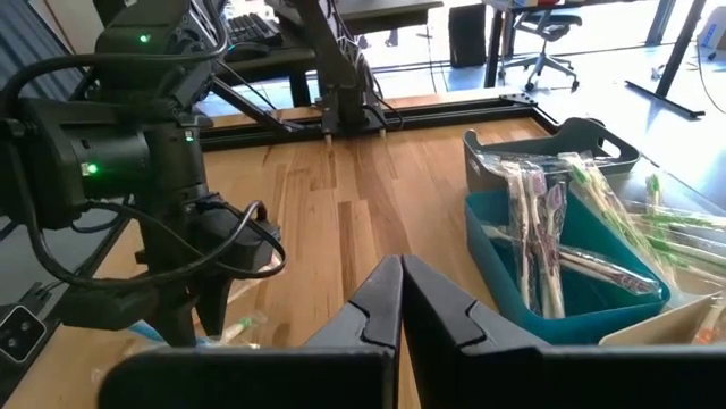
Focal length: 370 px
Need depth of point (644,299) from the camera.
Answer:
307 millimeters
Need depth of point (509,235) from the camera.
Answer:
414 millimeters
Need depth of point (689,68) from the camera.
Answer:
3252 millimeters
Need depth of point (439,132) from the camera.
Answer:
726 millimeters
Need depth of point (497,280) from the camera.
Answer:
365 millimeters
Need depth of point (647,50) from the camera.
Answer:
3631 millimeters
